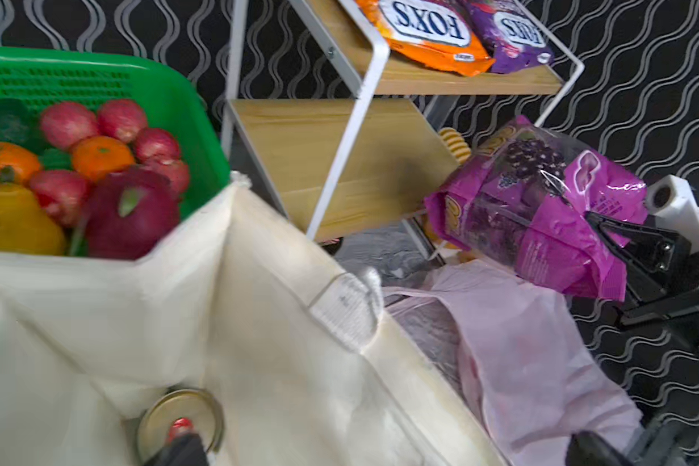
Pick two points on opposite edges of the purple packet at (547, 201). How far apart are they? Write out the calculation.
Physical span ≈ 12.1 cm
Edges: (513, 270), (578, 141)
Span in pixels = √((578 − 513)² + (270 − 141)²) = 144 px
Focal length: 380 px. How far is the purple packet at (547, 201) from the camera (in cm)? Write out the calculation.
Depth = focal length × physical span / span in pixels = 380 × 12.1 / 144 = 31.9 cm
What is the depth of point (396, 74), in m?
0.274
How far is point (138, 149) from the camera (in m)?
0.489
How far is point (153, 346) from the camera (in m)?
0.241
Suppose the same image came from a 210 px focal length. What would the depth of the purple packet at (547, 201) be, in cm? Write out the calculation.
Depth = focal length × physical span / span in pixels = 210 × 12.1 / 144 = 17.6 cm
